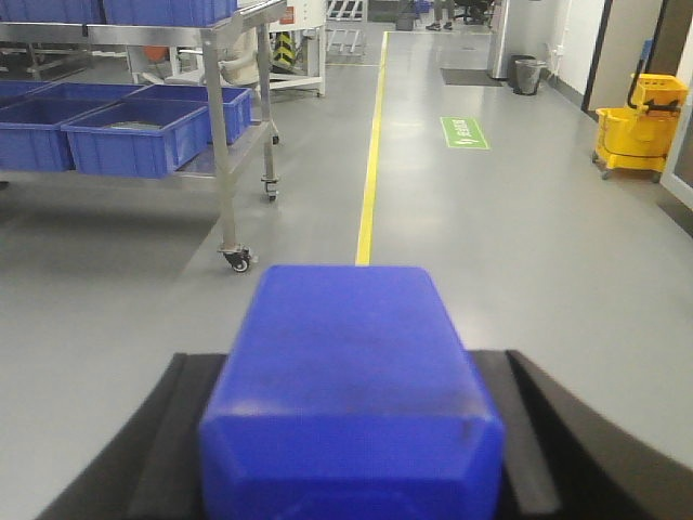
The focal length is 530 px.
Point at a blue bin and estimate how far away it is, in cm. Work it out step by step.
Pixel: (350, 408)
Opposite edges: (212, 393), (487, 393)
Size in the image = 487 − 212 = 275 px
True size ≈ 4.0 cm
Distance = focal length × true size / size in the image = 530 × 4.0 / 275 = 7.7 cm
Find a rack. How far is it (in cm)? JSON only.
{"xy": [220, 165], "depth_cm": 177.8}
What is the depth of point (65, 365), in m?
1.536
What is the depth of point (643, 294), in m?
2.006
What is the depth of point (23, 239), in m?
2.198
